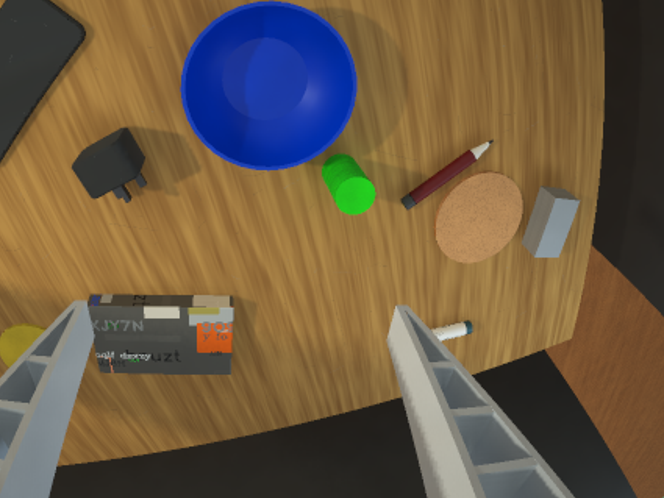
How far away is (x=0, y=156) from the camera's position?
0.313 meters

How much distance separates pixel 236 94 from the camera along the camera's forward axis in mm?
344

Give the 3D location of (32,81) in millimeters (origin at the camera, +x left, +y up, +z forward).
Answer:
(222, 132, 292)

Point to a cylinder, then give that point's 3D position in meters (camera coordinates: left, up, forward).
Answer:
(347, 184), at (-0.012, 0.048, 0.353)

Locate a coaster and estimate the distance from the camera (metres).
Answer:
(478, 216), 0.453 metres

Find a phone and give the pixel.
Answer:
[8,75]

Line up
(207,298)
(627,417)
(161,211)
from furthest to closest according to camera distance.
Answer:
(627,417), (207,298), (161,211)

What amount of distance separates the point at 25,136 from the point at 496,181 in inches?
16.61

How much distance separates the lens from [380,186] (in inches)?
16.45

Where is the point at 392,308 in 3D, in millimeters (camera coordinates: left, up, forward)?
(-65, -62, 496)

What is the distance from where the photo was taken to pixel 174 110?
34.2 cm

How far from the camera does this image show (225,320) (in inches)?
17.07

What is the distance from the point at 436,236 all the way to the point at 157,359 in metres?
0.303

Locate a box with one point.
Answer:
(163, 333)

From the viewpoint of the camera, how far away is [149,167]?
1.184 feet

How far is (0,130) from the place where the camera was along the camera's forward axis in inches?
11.91

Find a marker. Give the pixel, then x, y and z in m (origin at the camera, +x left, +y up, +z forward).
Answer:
(442, 175), at (-0.100, 0.065, 0.413)

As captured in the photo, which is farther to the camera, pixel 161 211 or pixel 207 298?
pixel 207 298

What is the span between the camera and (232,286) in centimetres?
43.9

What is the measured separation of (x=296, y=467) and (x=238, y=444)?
0.104 m

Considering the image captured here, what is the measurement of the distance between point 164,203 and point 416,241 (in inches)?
9.36

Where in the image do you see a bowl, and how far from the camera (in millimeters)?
(269, 86), 346 millimeters
